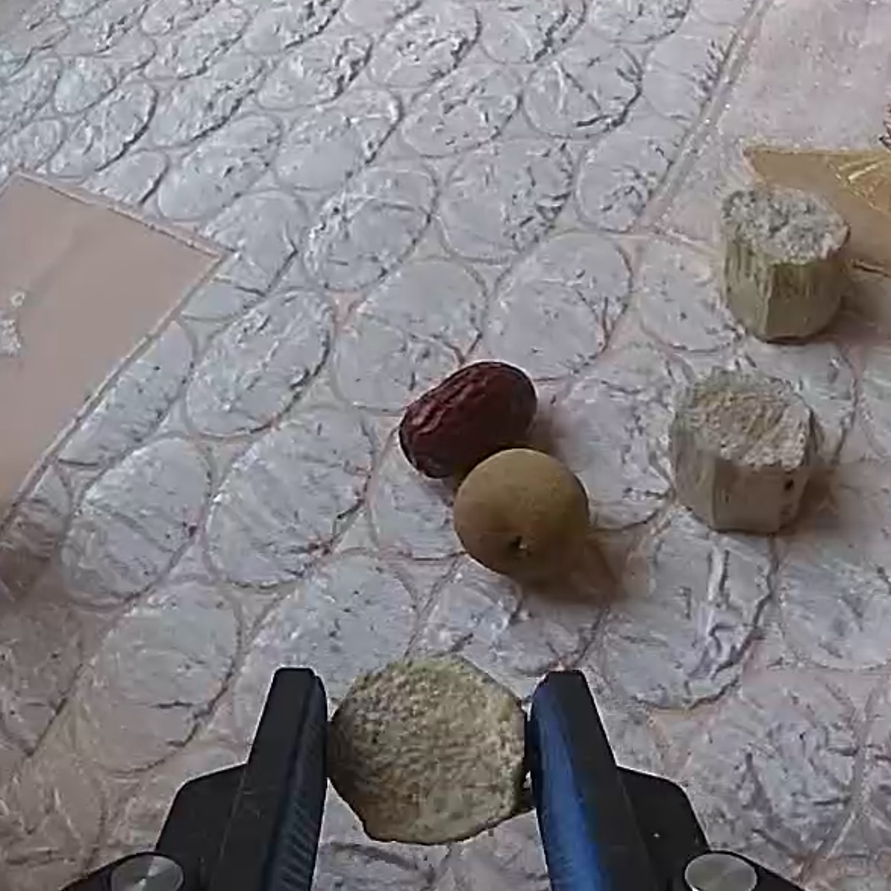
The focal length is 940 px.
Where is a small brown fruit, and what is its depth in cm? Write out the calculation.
Pixel: (517, 506)
Edges: (462, 483), (582, 544)
Span in pixels = √((582 − 462)² + (544 − 483)²) = 135 px
Physical span ≈ 2.5 cm
Distance from the camera = focal length × physical span / span in pixels = 940 × 2.5 / 135 = 17.4 cm
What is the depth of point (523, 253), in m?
0.220
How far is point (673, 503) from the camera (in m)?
0.182
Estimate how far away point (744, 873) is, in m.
0.077
